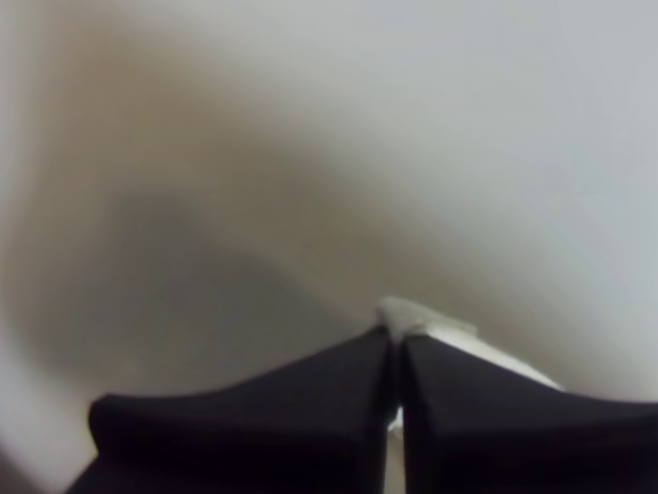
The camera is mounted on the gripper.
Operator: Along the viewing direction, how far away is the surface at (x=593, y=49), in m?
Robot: 0.122 m.
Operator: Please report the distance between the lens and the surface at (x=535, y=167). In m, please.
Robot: 0.143 m.
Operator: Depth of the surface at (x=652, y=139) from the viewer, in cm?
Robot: 13.0 cm.
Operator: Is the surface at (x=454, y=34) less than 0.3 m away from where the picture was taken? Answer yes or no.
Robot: Yes.
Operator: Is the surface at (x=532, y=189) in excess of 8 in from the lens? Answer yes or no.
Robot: No.
